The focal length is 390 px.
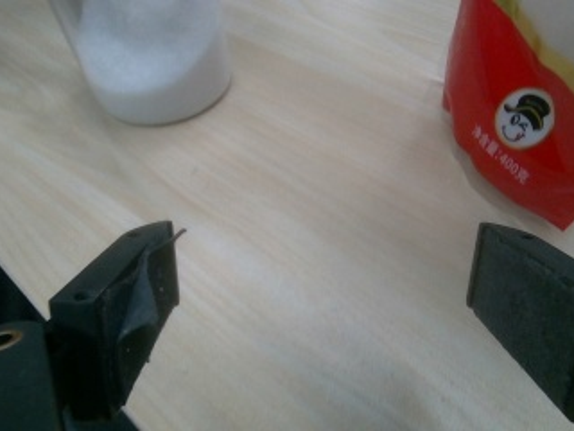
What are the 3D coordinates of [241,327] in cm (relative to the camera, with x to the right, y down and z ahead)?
(-1.6, 4.0, 13.9)

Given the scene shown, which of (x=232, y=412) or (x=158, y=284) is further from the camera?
(x=232, y=412)

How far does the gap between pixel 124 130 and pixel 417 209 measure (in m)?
0.16

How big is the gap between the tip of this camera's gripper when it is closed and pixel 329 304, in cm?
4.1

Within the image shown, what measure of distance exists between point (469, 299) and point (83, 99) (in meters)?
0.23

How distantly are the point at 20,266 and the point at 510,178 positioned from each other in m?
0.20

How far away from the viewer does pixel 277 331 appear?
0.14 meters

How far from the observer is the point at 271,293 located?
14.7 centimetres

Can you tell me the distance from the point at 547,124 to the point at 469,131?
0.04 meters

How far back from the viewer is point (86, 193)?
18.4 cm

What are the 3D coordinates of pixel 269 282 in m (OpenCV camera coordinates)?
(-0.007, 0.026, 0.150)

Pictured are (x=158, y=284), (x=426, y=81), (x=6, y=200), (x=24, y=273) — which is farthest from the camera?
(x=426, y=81)

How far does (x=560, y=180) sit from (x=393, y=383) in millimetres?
95

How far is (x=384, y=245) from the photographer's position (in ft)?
0.52

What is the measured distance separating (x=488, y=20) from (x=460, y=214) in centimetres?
7.8

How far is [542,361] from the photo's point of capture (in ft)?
0.24

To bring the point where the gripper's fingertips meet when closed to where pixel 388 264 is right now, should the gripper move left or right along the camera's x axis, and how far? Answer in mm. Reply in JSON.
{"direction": "right", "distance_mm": 31}

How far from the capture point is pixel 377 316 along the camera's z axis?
0.458 ft

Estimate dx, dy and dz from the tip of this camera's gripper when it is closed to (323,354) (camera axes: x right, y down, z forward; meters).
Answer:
(0.004, 0.041, 0.019)

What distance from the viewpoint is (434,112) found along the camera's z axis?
20.8cm

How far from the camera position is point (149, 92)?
0.633ft

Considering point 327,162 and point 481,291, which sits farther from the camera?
point 327,162

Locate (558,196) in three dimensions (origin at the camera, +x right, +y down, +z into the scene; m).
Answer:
(0.101, -0.007, 0.145)

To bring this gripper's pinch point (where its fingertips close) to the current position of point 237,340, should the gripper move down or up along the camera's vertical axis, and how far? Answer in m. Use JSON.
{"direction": "down", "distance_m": 0.037}

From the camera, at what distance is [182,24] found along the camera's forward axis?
17.5 cm

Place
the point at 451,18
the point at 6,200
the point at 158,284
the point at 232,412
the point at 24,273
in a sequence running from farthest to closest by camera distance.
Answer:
the point at 451,18 → the point at 6,200 → the point at 24,273 → the point at 232,412 → the point at 158,284

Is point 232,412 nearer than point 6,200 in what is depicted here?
Yes
